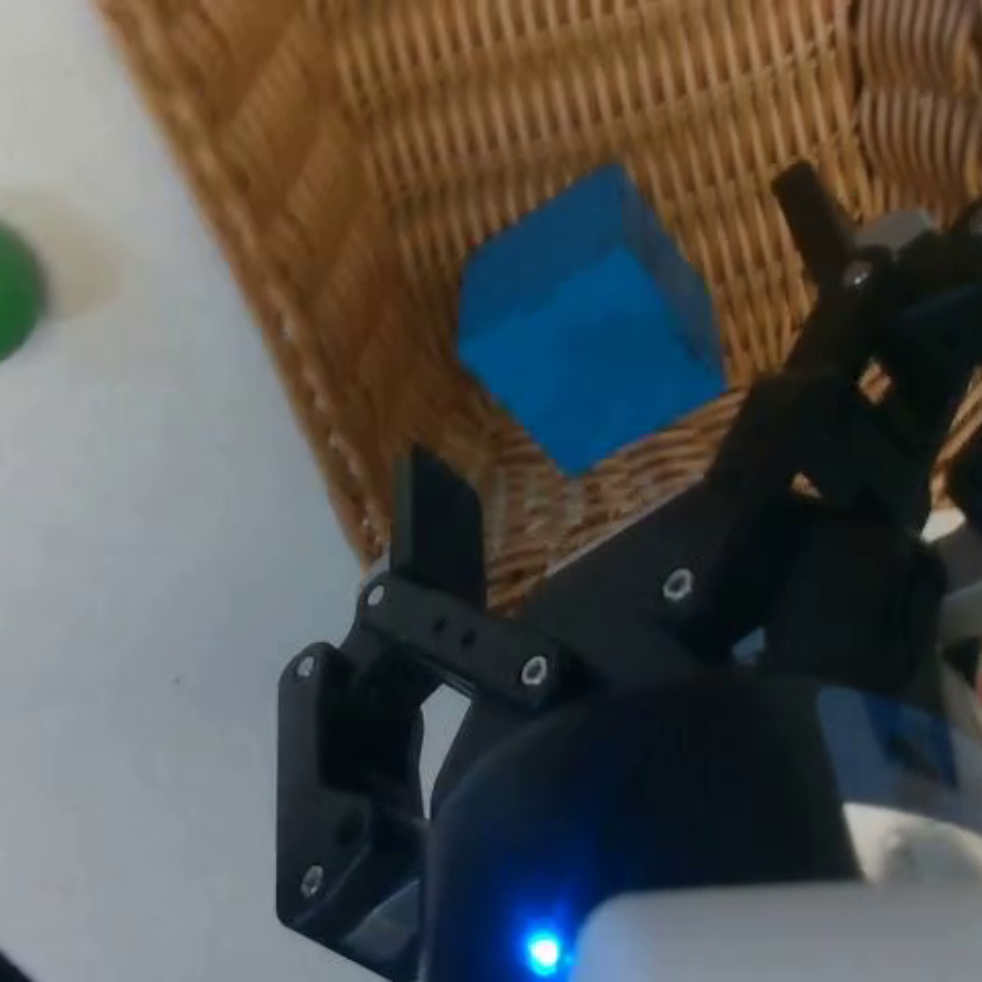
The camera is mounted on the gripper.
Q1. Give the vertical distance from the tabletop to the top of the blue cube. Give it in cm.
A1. 7.0

